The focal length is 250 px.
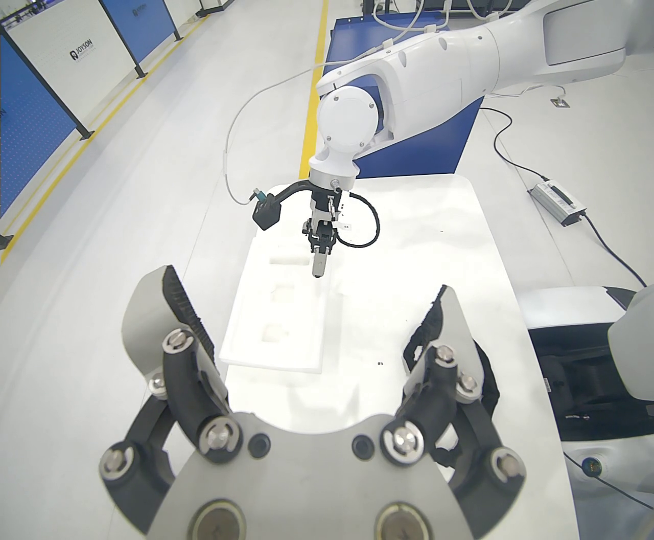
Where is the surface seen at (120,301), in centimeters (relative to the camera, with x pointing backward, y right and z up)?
(-135.9, -109.9, -15.5)

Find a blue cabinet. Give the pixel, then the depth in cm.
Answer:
(424,143), 68.5 cm

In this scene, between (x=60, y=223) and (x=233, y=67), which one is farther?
(x=233, y=67)

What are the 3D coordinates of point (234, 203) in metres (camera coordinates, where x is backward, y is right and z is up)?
(-1.630, -0.527, 0.474)

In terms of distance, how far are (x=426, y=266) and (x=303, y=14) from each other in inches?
199.23

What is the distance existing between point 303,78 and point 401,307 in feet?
9.29

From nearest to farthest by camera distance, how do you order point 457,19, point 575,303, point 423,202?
point 423,202
point 575,303
point 457,19

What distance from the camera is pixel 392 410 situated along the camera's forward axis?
1.389 feet

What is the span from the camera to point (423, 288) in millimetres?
533

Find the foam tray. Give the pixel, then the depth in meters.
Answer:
(286, 317), 0.507 meters

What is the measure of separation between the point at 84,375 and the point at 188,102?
2.77 meters

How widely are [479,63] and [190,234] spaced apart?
1.60 meters

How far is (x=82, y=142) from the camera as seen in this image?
2504 millimetres

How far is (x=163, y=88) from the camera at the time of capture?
2.90 m

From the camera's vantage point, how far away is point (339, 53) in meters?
0.76

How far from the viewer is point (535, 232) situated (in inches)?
48.73

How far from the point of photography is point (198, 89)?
268.2 centimetres

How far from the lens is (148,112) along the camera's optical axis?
2.59 metres

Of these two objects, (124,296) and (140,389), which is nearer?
(140,389)
